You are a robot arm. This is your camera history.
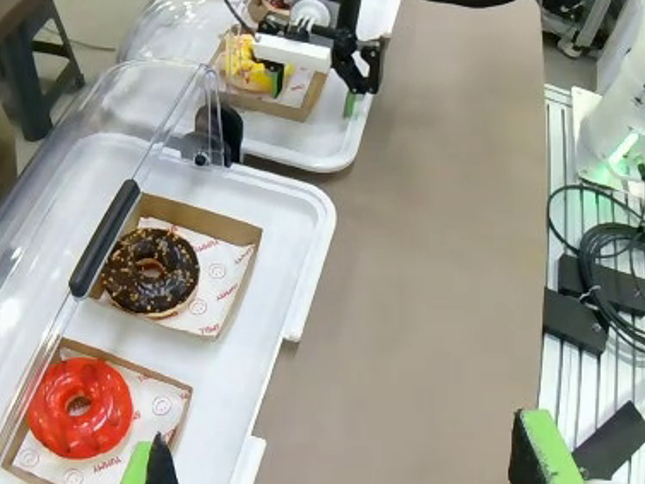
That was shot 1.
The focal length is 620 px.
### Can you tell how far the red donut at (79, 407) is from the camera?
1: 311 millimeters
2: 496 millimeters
2

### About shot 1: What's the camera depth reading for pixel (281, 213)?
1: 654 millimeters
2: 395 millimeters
1

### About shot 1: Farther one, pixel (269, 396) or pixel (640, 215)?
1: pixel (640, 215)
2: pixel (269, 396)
1

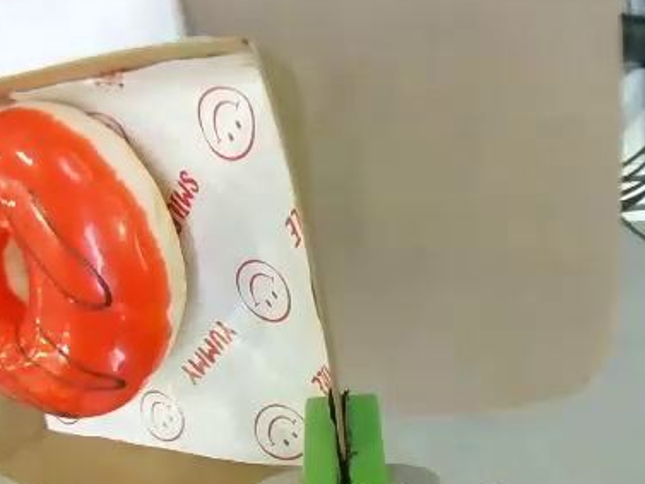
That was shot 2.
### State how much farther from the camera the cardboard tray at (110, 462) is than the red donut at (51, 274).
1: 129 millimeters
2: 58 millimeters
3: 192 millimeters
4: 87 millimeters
2

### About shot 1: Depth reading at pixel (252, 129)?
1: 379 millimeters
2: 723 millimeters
2

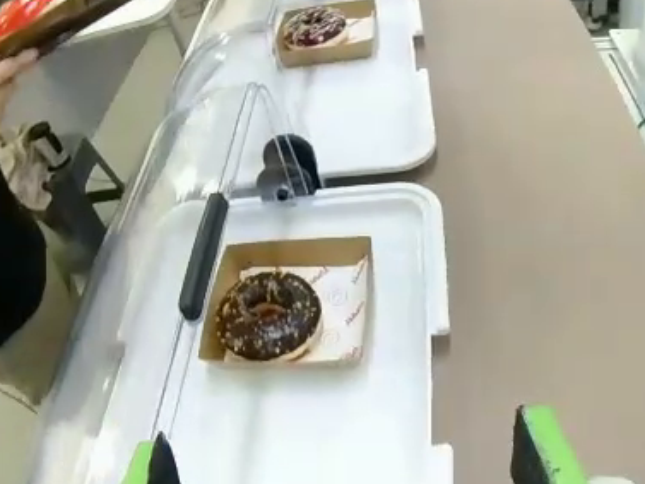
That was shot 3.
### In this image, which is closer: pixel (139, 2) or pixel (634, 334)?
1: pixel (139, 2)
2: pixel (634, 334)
2

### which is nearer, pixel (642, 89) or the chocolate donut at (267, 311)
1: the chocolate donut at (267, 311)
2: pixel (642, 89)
1

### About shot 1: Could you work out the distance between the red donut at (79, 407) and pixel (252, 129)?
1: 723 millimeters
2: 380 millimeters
2

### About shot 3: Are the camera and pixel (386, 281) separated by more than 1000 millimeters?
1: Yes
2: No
2

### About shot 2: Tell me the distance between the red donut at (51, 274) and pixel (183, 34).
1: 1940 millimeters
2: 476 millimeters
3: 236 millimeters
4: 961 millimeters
3

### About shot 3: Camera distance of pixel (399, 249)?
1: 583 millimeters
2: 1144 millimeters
1

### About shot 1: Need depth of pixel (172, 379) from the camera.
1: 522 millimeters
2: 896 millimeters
1

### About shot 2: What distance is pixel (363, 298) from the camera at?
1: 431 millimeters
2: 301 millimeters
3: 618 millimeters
1

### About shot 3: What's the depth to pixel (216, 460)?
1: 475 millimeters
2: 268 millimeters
1

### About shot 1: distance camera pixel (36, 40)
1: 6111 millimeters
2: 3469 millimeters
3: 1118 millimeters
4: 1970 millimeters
4

